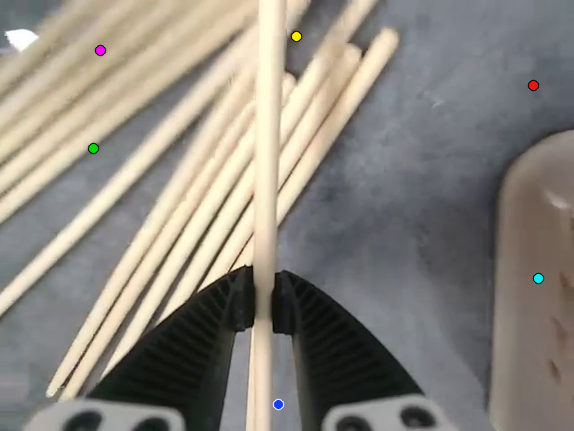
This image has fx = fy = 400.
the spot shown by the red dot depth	115 mm
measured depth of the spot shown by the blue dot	184 mm
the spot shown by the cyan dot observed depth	120 mm
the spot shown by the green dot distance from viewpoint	127 mm
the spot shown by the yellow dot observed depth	110 mm
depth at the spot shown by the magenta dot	110 mm
